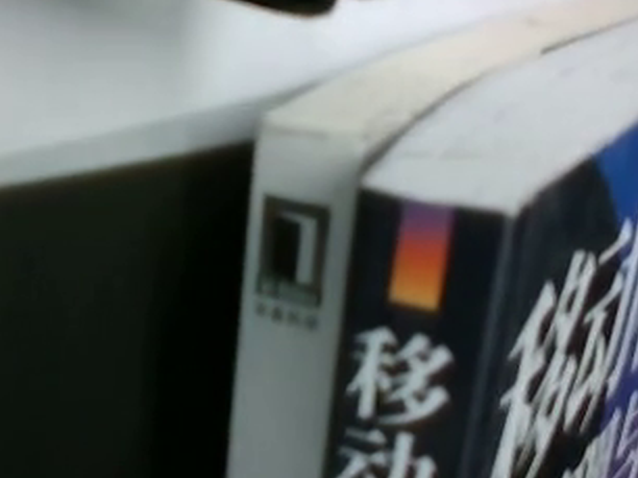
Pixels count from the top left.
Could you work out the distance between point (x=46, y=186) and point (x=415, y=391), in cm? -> 3.7
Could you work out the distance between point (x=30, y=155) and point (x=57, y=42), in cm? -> 1.0
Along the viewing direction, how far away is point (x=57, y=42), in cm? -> 10.7
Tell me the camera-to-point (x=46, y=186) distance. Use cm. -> 11.0
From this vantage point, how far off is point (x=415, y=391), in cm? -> 11.1
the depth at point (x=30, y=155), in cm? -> 10.8
